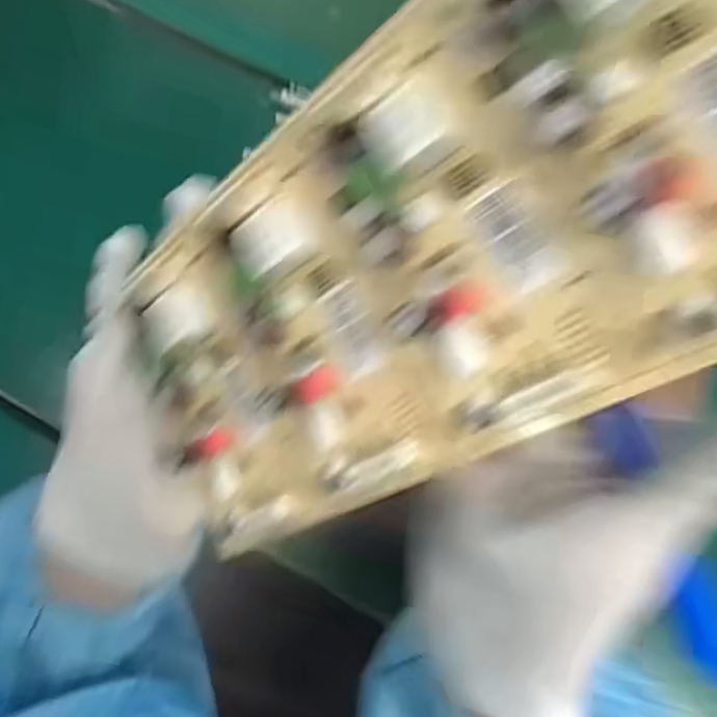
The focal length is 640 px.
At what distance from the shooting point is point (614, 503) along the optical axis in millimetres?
213

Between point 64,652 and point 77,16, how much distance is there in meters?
0.56

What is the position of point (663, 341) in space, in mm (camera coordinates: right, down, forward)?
(71, -4, 164)

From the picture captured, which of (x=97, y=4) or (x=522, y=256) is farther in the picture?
(x=97, y=4)

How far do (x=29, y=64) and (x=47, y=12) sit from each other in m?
0.05

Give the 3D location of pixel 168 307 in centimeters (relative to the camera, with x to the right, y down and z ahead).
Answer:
(-7.3, -2.0, 23.6)

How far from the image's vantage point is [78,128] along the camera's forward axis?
61.4cm

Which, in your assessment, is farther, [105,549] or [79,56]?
[79,56]

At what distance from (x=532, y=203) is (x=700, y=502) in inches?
4.05

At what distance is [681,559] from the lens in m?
0.21

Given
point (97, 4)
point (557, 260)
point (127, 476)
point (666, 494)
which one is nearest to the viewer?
point (557, 260)

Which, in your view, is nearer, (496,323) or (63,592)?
(496,323)

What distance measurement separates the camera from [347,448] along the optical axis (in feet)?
0.70

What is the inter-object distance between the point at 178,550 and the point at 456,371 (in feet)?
0.47

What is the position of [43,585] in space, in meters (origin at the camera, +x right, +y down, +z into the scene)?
(-0.129, 0.093, 0.250)

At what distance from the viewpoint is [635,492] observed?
0.692 feet

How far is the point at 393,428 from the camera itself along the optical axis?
0.20m

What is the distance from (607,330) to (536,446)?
75 mm

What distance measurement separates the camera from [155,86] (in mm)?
642

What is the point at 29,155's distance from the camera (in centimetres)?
59.5

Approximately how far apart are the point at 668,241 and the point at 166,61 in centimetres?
61.4

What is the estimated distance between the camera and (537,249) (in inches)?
6.97

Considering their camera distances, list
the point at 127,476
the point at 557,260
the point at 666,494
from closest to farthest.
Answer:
the point at 557,260, the point at 666,494, the point at 127,476
